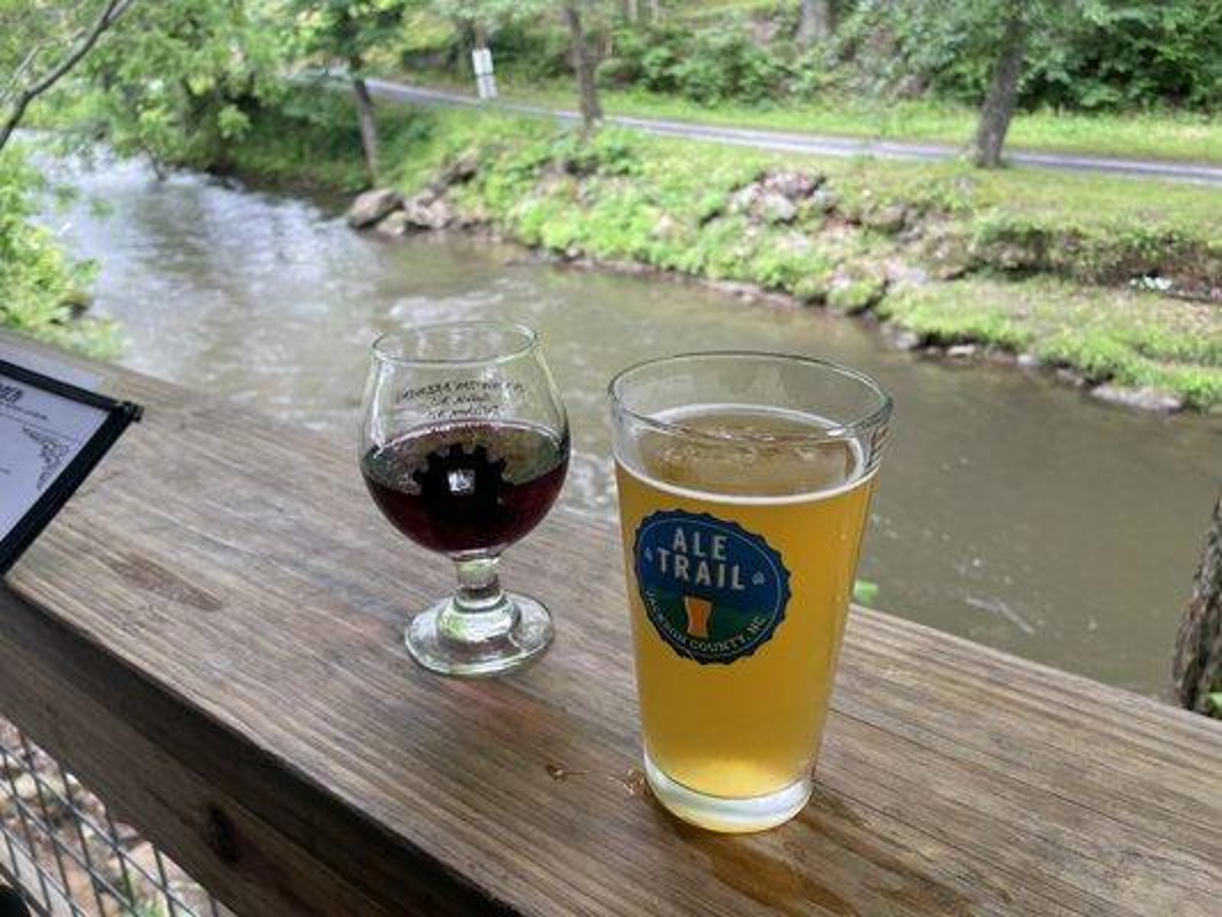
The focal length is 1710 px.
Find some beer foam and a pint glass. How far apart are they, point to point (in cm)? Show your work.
Beer foam: at (746, 455), depth ≈ 54.5 cm
Pint glass: at (739, 569), depth ≈ 54.5 cm
Gap in the image plane ≈ 3.6 cm
Depth gap = 54.5 − 54.5 = 0.0 cm
Total distance = √(gap in the image plane² + depth gap²) = √(3.6² + 0.0²) = 3.6 cm
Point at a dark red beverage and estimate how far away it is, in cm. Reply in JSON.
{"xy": [466, 482], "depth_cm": 57.8}
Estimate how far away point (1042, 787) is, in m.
0.560
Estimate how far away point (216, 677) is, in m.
0.581
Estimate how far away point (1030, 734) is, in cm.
56.7
